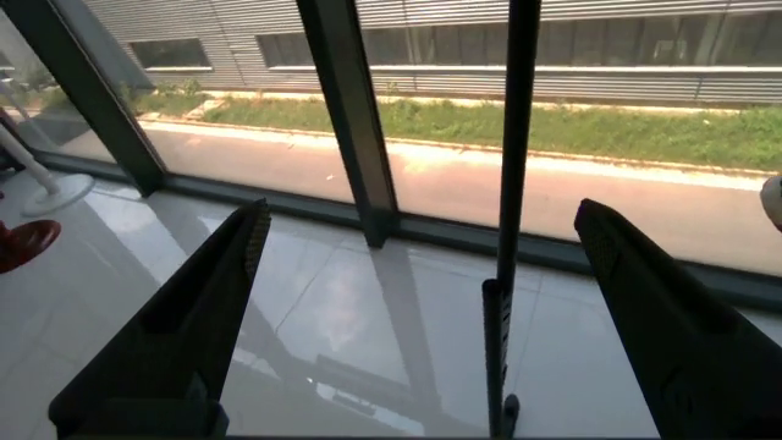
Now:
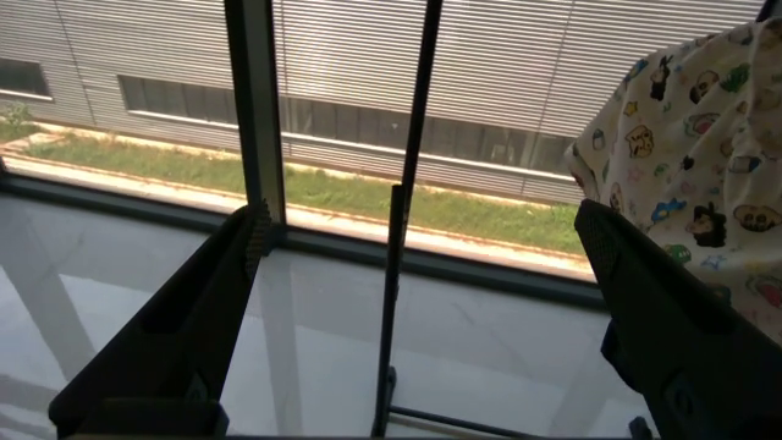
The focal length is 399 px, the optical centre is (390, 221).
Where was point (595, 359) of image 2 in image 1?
out of view
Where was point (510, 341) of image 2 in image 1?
hidden
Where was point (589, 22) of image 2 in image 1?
out of view
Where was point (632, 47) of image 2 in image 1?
out of view
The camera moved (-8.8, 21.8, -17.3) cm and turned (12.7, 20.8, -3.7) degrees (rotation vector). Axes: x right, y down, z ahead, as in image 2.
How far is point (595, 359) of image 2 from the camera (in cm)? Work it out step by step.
In image 1: out of view, so can't triangulate
Depth by eye ≈ 139.4 cm
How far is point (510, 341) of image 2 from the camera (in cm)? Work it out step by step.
In image 1: hidden, so can't triangulate
Depth by eye ≈ 143.2 cm
